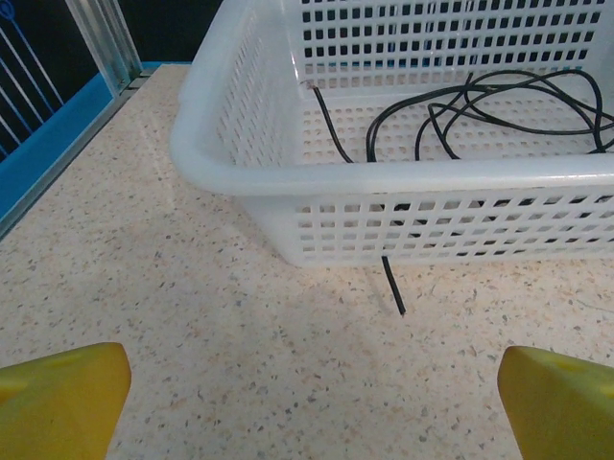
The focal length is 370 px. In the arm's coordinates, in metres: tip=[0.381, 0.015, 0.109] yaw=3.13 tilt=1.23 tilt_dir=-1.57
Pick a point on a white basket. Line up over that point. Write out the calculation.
White basket: pixel (384, 179)
Going straight down, the gripper lands at: (319, 458)
Gap right in the image ≈ 0.024 m
Gap up in the image ≈ 0.061 m
Image right, in the arm's axes = (cos(yaw), sin(yaw)) = (cos(3.13), sin(3.13)) = (-1.000, 0.012)
Image up, in the arm's axes = (-sin(yaw), cos(yaw)) = (-0.012, -1.000)
Move = gap right * image right + gap up * image up = 0.024 * (-1.000, 0.012) + 0.061 * (-0.012, -1.000) = (-0.025, -0.061) m
New position = tip + move = (0.381, 0.015) + (-0.025, -0.061) = (0.356, -0.046) m
Length of the move = sqrt((-0.025)^2 + (-0.061)^2) = 0.066 m
Lined up before the move (within 0.02 m)? 0.066 >= 0.02, so no
